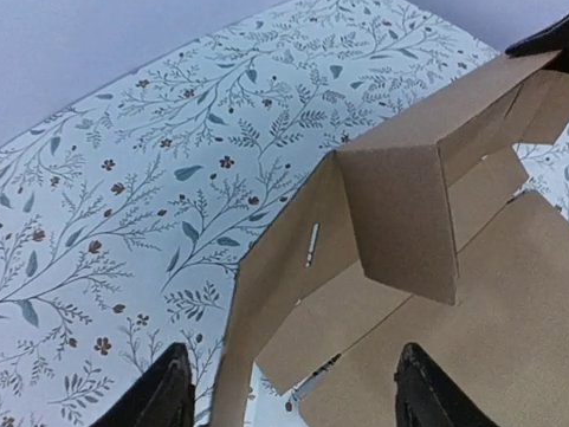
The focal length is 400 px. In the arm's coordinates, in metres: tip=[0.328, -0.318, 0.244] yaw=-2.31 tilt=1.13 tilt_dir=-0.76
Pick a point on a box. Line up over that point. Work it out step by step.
Box: pixel (406, 241)
Where the gripper would land: (281, 418)
Offset right in the image ≈ 0.045 m
Offset up in the image ≈ 0.052 m
Image right, in the arm's axes = (cos(yaw), sin(yaw)) = (cos(-2.31), sin(-2.31)) = (-0.674, -0.739)
Image up, in the arm's axes = (-sin(yaw), cos(yaw)) = (0.739, -0.674)
Move = offset right × image right + offset up × image up = 0.045 × (-0.674, -0.739) + 0.052 × (0.739, -0.674) = (0.008, -0.068) m
Target = tip + move = (0.328, -0.318) + (0.008, -0.068) = (0.336, -0.386) m
Distance to move = √(0.008² + (-0.068)²) = 0.068 m
Lined up already (within 0.02 m)? 0.068 ≥ 0.02, so no
